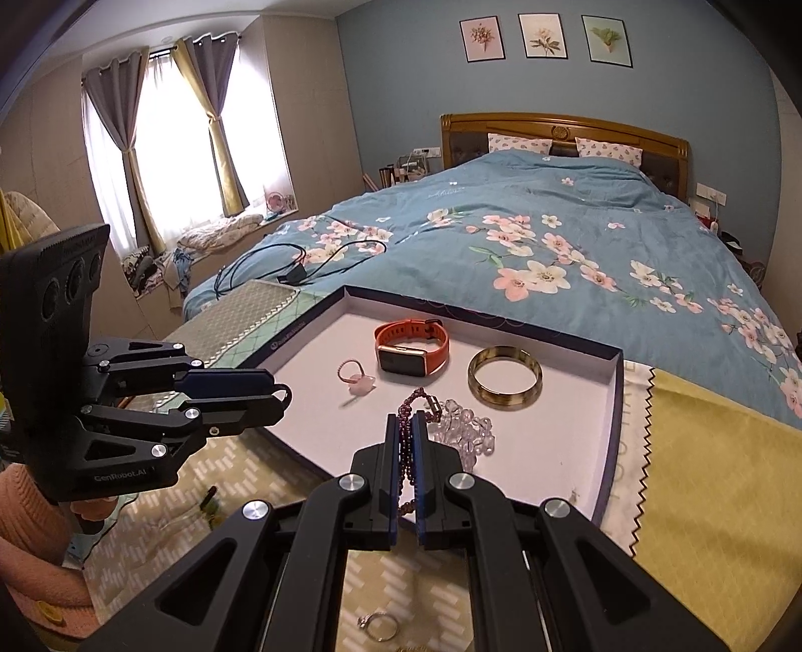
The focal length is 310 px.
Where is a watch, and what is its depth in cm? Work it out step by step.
Location: (405, 360)
Edges: (375, 347), (449, 348)
Size in the image = √((449 − 375)² + (348 − 347)²) = 74 px
Actual size ≈ 6.2 cm
Distance = focal length × actual size / size in the image = 310 × 6.2 / 74 = 26.0 cm
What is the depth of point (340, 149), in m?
2.34
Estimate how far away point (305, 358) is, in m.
0.30
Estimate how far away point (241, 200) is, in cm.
207.4
